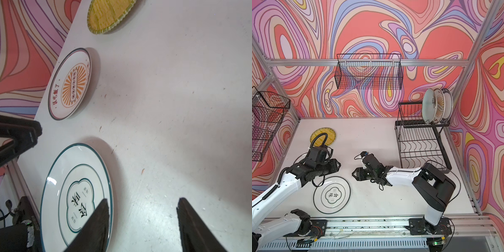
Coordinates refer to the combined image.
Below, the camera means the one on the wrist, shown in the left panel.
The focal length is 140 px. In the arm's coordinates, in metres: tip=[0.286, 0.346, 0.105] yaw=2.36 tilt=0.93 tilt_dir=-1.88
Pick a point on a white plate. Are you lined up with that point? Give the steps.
White plate: pixel (76, 197)
Where the gripper would land, going straight down: (186, 195)
Offset right in the picture ≈ -0.210 m
Offset up in the picture ≈ -0.014 m
Picture right, in the arm's axes = (cos(yaw), sin(yaw)) = (cos(2.36), sin(2.36)) = (-0.710, 0.704)
Picture up, in the arm's axes = (-sin(yaw), cos(yaw)) = (-0.704, -0.710)
Move = offset right · picture right + offset up · picture up = -0.210 · (-0.710, 0.704) + (-0.014) · (-0.704, -0.710) = (0.159, -0.138) m
Goal = tip + move = (0.286, 0.346) + (0.159, -0.138) = (0.445, 0.208) m
Distance to move = √(0.159² + (-0.138)²) = 0.211 m
Lined up (within 0.02 m)? 0.211 ≥ 0.02, so no
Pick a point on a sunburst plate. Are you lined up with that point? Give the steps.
Sunburst plate: pixel (69, 85)
Where the gripper would land, going straight down: (186, 195)
Offset right in the picture ≈ -0.278 m
Offset up in the picture ≈ 0.230 m
Picture right, in the arm's axes = (cos(yaw), sin(yaw)) = (cos(2.36), sin(2.36)) = (-0.710, 0.704)
Picture up, in the arm's axes = (-sin(yaw), cos(yaw)) = (-0.704, -0.710)
Move = offset right · picture right + offset up · picture up = -0.278 · (-0.710, 0.704) + 0.230 · (-0.704, -0.710) = (0.035, -0.359) m
Goal = tip + move = (0.286, 0.346) + (0.035, -0.359) = (0.321, -0.013) m
Distance to move = √(0.035² + (-0.359)²) = 0.361 m
Lined up (within 0.02 m)? 0.361 ≥ 0.02, so no
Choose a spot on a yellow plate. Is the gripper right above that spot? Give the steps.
Yellow plate: pixel (109, 15)
Where the gripper would land, going straight down: (186, 195)
Offset right in the picture ≈ -0.137 m
Offset up in the picture ≈ 0.353 m
Picture right, in the arm's axes = (cos(yaw), sin(yaw)) = (cos(2.36), sin(2.36)) = (-0.710, 0.704)
Picture up, in the arm's axes = (-sin(yaw), cos(yaw)) = (-0.704, -0.710)
Move = offset right · picture right + offset up · picture up = -0.137 · (-0.710, 0.704) + 0.353 · (-0.704, -0.710) = (-0.151, -0.347) m
Goal = tip + move = (0.286, 0.346) + (-0.151, -0.347) = (0.135, -0.001) m
Distance to move = √((-0.151)² + (-0.347)²) = 0.378 m
Lined up (within 0.02 m)? 0.378 ≥ 0.02, so no
